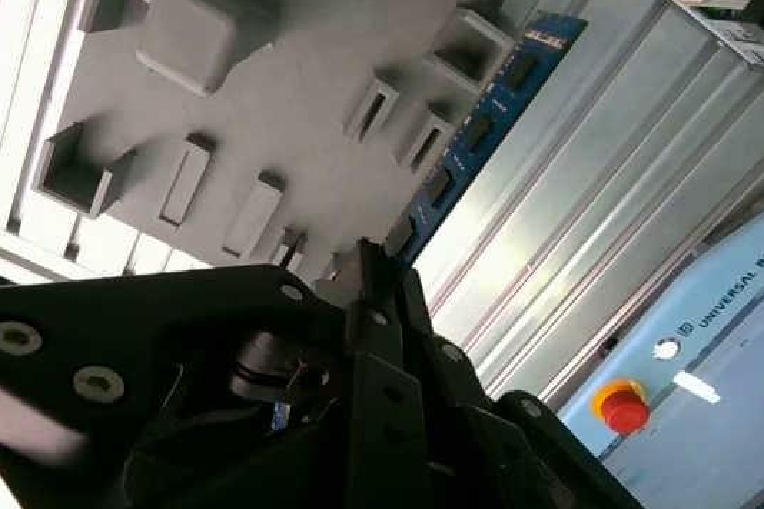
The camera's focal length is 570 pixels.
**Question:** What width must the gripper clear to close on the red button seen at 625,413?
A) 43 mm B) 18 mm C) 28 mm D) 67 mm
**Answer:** C

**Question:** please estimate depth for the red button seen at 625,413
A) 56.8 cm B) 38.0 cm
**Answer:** B

